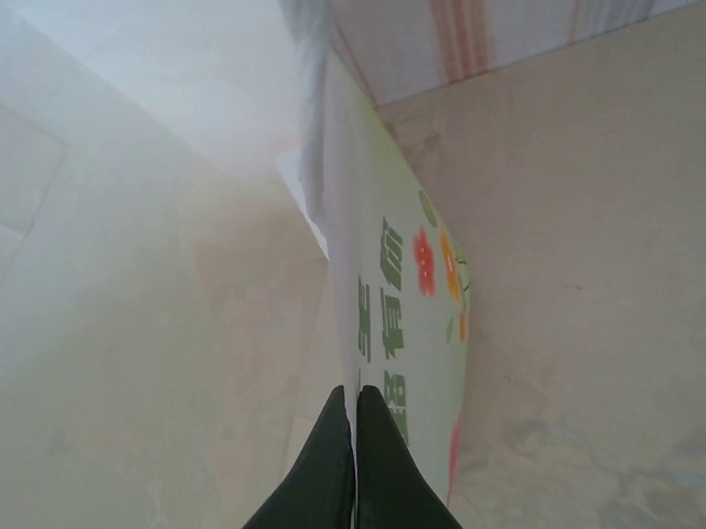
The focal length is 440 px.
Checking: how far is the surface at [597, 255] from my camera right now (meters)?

0.322m

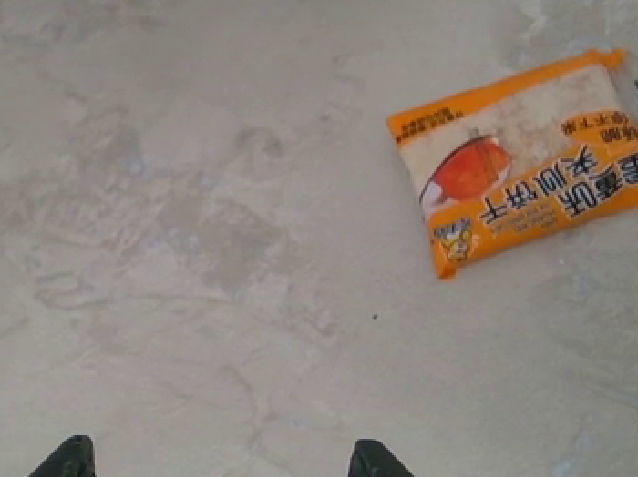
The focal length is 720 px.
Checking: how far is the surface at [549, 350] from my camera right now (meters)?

0.274m

